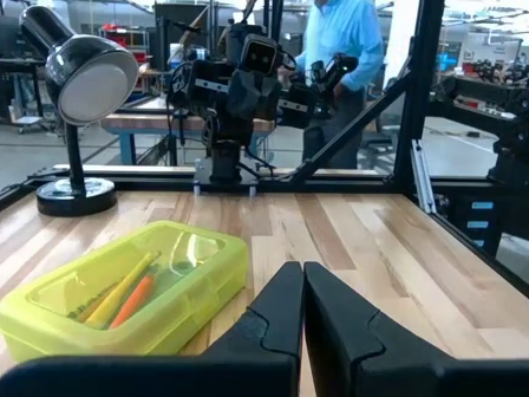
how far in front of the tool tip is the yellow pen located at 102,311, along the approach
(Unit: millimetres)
Approximately 226mm.
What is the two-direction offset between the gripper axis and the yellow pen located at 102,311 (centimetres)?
Left by 18cm and down by 16cm.
